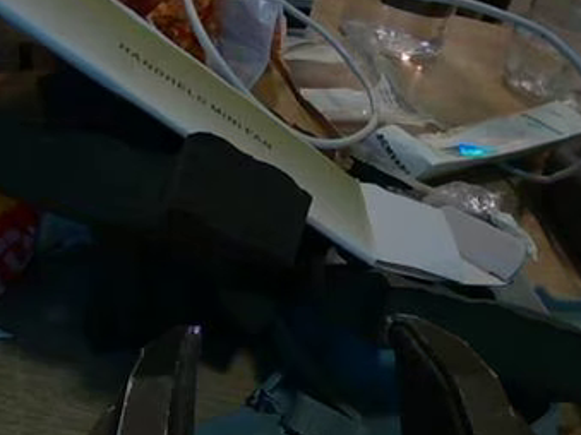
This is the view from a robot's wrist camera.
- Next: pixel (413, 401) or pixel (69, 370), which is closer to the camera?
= pixel (413, 401)
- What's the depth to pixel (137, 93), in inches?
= 6.2
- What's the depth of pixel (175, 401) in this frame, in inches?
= 3.2
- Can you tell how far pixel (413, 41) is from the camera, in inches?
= 16.6
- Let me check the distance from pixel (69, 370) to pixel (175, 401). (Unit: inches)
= 4.7
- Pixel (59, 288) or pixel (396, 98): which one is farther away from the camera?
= pixel (396, 98)
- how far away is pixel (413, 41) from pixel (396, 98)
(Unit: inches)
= 3.5
